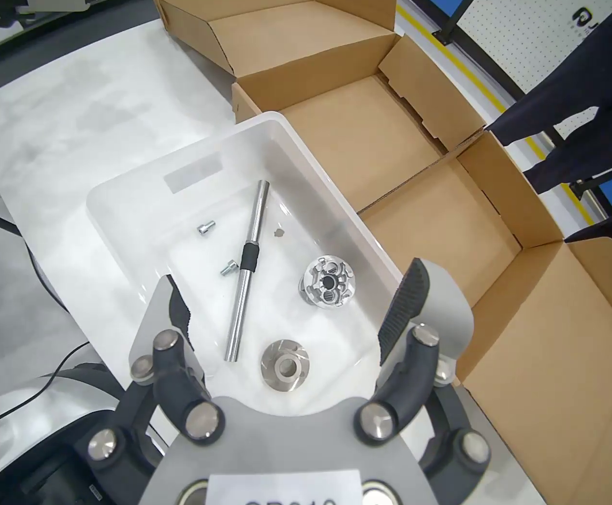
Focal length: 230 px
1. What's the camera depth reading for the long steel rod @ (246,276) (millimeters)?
270 millimeters
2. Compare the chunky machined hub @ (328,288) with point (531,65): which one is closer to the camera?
the chunky machined hub @ (328,288)
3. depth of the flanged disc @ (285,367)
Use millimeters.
260 millimeters
